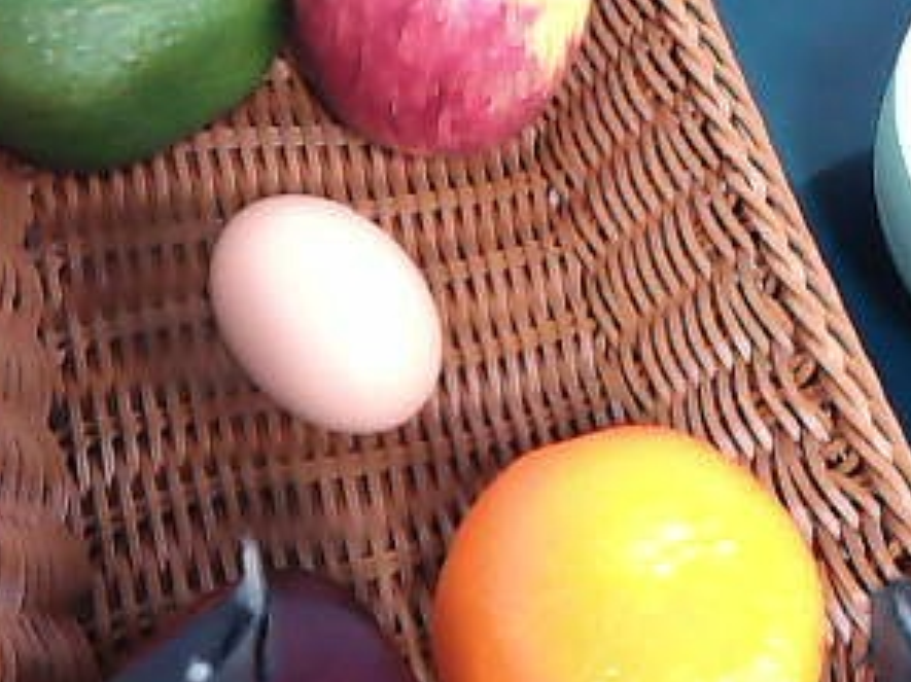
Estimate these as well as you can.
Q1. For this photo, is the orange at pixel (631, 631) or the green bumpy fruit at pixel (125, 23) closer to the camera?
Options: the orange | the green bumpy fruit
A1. the orange

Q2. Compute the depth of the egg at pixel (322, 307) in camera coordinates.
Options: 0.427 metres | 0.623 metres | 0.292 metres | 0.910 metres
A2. 0.292 metres

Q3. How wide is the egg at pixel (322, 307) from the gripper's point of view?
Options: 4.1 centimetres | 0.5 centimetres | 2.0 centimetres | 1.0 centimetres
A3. 4.1 centimetres

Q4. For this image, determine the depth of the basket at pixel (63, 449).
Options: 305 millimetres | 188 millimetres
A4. 305 millimetres

